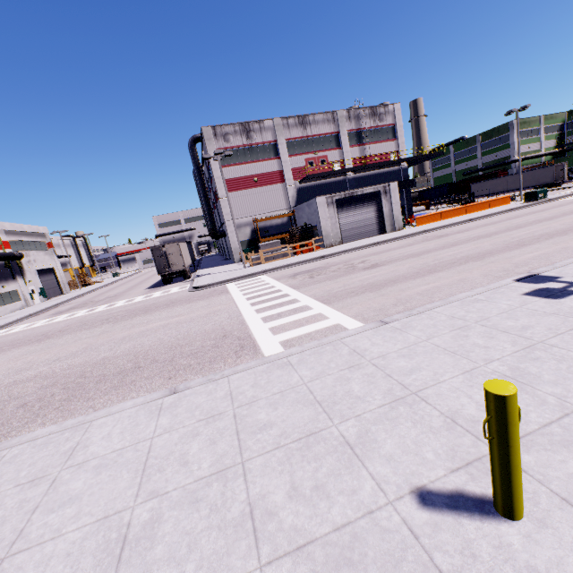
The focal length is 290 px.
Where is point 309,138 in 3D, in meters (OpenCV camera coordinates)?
(2.71, -17.62, 34.06)

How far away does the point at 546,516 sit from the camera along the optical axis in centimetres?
238

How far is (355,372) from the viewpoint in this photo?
515 centimetres

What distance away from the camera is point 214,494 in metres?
3.27

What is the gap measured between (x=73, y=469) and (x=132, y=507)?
159 centimetres

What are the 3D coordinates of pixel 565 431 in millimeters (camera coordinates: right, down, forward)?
(3027, 1569, 3109)

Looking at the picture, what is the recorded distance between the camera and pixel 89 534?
10.2 ft

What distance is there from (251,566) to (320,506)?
784 millimetres

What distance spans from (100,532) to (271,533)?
1945 mm

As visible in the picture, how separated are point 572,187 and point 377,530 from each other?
185 feet

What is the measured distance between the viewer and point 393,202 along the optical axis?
2902 cm

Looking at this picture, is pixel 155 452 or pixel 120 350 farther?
pixel 120 350

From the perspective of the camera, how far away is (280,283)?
54.4 feet

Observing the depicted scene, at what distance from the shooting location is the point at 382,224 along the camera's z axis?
97.1ft

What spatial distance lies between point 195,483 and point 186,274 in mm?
27674

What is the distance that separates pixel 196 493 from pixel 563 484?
145 inches

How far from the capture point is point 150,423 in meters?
4.93

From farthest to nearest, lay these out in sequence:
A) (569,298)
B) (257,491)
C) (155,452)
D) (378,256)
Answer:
1. (378,256)
2. (569,298)
3. (155,452)
4. (257,491)

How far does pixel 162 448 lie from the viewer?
423 centimetres

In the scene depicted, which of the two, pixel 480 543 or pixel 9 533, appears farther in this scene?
pixel 9 533

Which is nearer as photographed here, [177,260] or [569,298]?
[569,298]

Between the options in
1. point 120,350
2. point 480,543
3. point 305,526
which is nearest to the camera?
point 480,543

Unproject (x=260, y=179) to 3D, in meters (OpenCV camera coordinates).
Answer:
(-3.05, -12.37, 33.12)
